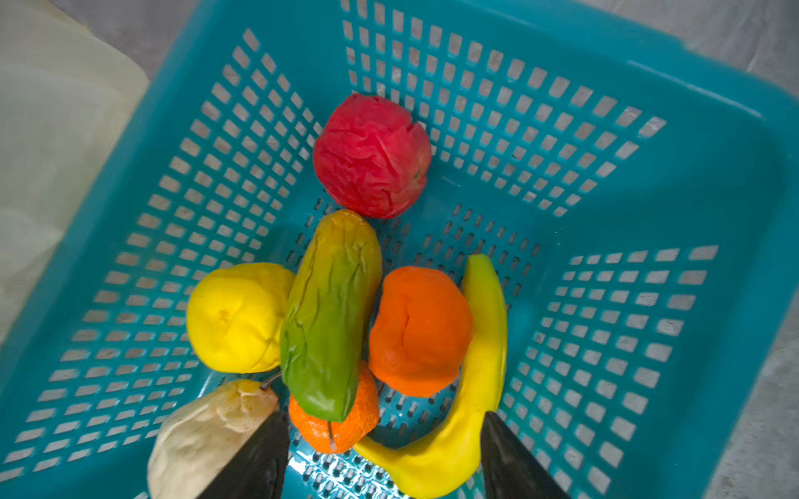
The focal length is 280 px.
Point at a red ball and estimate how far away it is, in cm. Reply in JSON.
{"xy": [371, 154], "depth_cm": 15.6}
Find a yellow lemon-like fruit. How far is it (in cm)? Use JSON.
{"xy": [236, 317], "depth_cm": 15.7}
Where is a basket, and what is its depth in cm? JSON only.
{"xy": [648, 86], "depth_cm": 11.0}
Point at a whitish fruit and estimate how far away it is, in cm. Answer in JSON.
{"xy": [202, 435], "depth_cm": 15.7}
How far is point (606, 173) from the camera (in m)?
0.151
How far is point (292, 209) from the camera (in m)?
0.225
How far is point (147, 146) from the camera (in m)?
0.134
